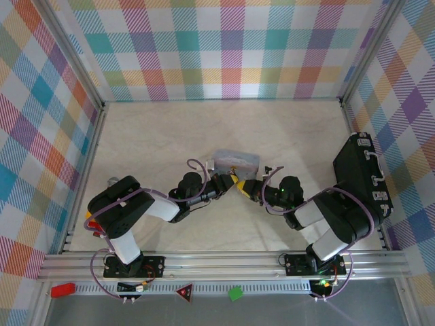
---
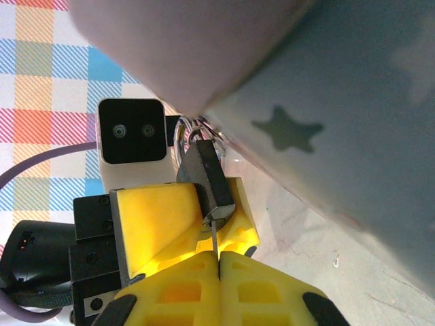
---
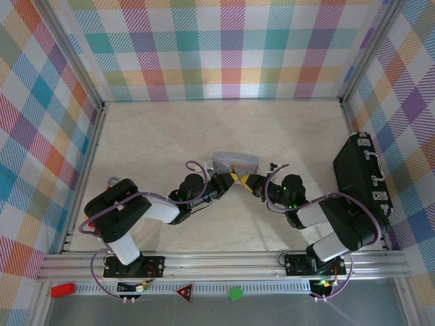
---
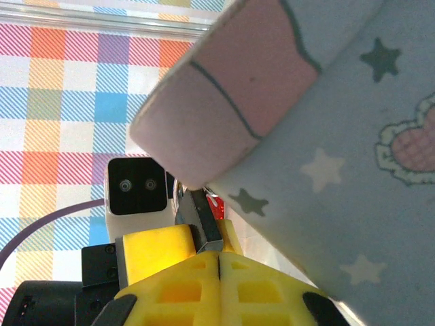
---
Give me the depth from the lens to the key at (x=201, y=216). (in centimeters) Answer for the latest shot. Roughly 11.0 centimeters from the viewpoint.
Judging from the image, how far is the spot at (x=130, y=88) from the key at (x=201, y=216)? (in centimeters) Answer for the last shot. That's roughly 74.0 centimeters.
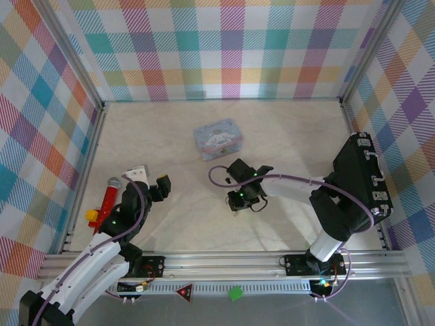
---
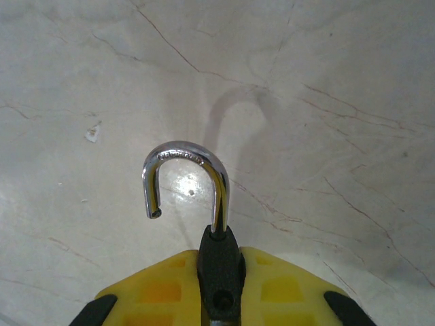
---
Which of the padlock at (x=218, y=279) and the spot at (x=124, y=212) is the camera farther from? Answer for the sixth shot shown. The spot at (x=124, y=212), it's more distant.
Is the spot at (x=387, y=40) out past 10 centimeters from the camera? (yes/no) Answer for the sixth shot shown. No
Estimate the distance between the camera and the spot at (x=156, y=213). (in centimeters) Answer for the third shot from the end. 19.8 centimeters.
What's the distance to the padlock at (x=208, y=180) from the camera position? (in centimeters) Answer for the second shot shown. Close to 9.0 centimeters.
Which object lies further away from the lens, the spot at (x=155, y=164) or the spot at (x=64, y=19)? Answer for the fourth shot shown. Looks like the spot at (x=64, y=19).
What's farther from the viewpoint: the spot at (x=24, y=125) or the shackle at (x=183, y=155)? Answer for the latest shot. The spot at (x=24, y=125) sits farther back.
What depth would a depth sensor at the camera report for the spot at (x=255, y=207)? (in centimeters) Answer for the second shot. I'd estimate 37.1 centimeters.
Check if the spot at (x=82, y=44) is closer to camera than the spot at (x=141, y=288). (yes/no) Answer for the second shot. No
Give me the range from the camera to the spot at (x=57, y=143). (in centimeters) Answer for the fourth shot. Looks like 72.2 centimeters.
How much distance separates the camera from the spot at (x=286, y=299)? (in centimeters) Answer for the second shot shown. Its depth is about 6.2 centimeters.
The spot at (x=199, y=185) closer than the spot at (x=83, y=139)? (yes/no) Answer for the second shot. Yes
